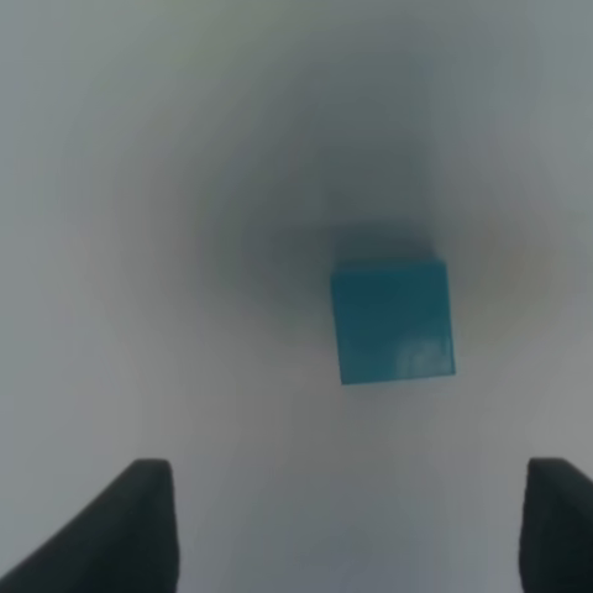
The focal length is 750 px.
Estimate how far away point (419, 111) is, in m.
0.271
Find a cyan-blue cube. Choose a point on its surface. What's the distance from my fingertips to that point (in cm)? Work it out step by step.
Where the fingertips would meet: at (357, 483), depth ≈ 12.4 cm
Cyan-blue cube: at (392, 305), depth ≈ 24.3 cm
Forward = object depth − fingertip depth = 24.3 − 12.4 = 11.9 cm
Right of the fingertips ≈ 1.5 cm
Down from the fingertips ≈ -2.9 cm
Total distance = √(forward² + right² + down²) = √(11.9² + 1.5² + (-2.9)²) = 12.3 cm
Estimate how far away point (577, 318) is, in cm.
27.6
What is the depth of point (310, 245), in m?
0.278
